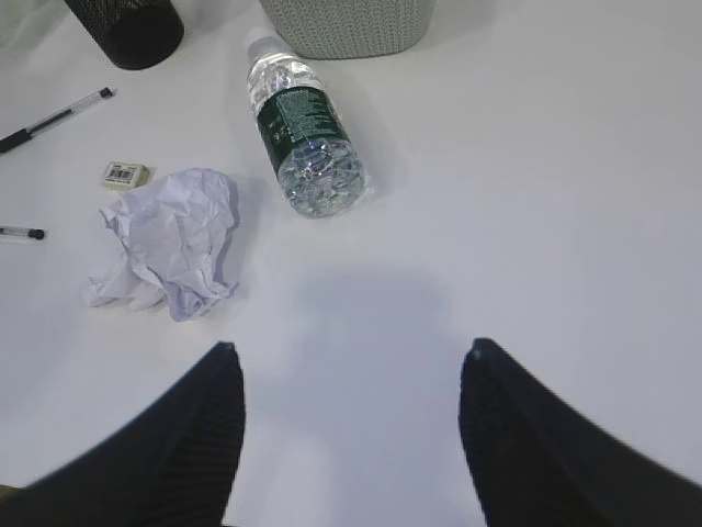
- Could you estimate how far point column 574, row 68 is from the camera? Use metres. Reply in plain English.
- From where the picture was taken, point column 574, row 68 is about 0.421 m away.
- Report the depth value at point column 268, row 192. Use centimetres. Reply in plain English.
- In this image, the depth of point column 268, row 192 is roughly 42.5 cm.
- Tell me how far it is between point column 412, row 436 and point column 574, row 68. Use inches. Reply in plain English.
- Going straight from point column 412, row 436 to point column 574, row 68 covers 11.9 in.
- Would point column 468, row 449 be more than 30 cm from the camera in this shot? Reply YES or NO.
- NO
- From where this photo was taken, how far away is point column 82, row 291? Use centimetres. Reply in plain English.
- From where the picture was taken, point column 82, row 291 is about 41.7 cm away.
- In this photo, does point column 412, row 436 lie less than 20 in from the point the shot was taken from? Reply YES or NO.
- YES
